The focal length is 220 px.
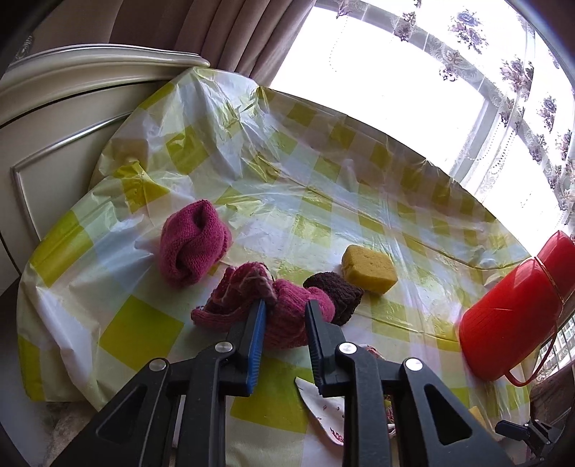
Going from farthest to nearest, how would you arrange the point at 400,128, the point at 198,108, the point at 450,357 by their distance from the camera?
1. the point at 400,128
2. the point at 198,108
3. the point at 450,357

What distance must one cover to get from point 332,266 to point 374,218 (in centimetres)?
21.7

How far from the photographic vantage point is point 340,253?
290 millimetres

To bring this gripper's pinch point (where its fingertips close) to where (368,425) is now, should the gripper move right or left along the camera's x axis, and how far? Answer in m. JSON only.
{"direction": "right", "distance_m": 0.022}

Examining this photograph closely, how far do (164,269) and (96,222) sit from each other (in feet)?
0.257

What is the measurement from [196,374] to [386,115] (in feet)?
2.334

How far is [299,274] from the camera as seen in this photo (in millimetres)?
237

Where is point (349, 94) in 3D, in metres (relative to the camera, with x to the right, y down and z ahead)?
(0.182, -0.426, 0.485)

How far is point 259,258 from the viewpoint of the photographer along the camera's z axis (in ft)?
0.778

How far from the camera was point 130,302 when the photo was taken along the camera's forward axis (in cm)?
14.8

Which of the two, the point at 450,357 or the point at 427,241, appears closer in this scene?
the point at 450,357

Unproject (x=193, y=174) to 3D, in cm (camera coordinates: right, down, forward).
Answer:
(-12.2, -10.0, 27.1)

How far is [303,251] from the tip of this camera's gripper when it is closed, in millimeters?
145

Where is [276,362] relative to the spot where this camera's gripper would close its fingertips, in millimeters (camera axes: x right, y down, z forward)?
(-5, 54, 26)

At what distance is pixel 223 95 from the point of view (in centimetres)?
29.2

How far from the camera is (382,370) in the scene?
65mm

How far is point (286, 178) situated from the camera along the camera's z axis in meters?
0.398

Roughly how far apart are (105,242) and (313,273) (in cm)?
21.2

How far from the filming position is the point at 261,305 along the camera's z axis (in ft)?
0.347

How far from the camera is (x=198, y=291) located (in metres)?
0.182

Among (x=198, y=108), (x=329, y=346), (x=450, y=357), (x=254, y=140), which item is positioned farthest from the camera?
(x=254, y=140)

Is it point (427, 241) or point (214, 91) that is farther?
point (427, 241)

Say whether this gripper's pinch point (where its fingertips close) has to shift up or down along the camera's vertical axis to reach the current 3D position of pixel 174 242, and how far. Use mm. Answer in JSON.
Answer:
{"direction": "up", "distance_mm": 39}

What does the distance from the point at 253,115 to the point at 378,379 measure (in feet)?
1.546

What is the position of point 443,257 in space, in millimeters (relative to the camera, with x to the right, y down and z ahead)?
(366, 22, 409)

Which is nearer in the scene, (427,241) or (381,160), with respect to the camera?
(427,241)

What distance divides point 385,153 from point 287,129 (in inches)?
9.91
